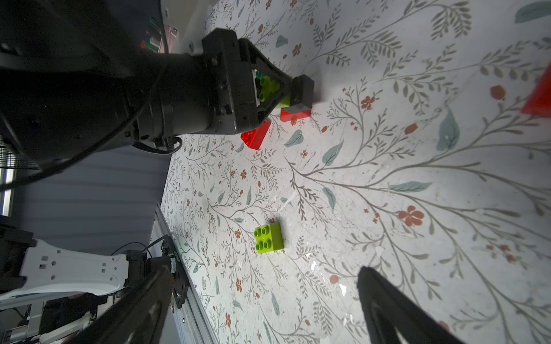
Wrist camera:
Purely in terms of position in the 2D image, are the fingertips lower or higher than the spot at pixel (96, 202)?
Lower.
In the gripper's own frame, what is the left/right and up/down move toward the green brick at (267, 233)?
Left: 0.1 in and down: 3.7 in.
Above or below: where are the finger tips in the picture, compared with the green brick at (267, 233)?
Below.
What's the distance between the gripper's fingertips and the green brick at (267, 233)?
6.3 in.
